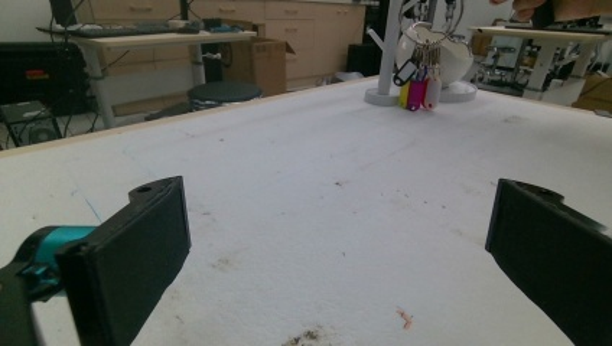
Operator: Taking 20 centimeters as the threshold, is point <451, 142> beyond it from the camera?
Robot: Yes.
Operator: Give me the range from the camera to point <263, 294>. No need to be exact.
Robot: Its depth is about 17 centimeters.
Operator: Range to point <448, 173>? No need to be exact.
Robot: About 31 centimeters.
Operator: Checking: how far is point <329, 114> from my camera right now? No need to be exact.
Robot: 46 centimeters or so.
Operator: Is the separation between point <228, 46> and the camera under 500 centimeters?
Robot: Yes.
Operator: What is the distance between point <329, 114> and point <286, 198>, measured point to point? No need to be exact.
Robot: About 24 centimeters apart.
